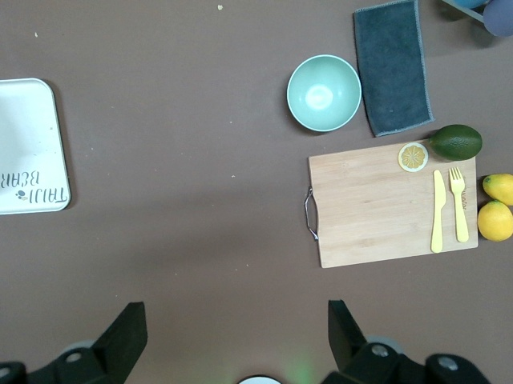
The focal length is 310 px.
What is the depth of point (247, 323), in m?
0.69
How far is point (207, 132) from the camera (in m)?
0.62
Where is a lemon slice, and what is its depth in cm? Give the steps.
Pixel: (412, 158)
Endpoints: (398, 157), (427, 157)
Span in the image = 427 - 398 = 29 px
Actual span ≈ 5.7 cm
Distance from the camera = focal length * actual span / span in the image = 310 * 5.7 / 29 = 60.9 cm
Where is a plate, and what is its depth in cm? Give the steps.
Pixel: (34, 186)
Endpoints: (35, 78), (35, 212)
Span in the image = 212 - 78 = 134 px
Actual span ≈ 26.8 cm
Distance from the camera = focal length * actual span / span in the image = 310 * 26.8 / 134 = 62.0 cm
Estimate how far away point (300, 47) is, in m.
0.59
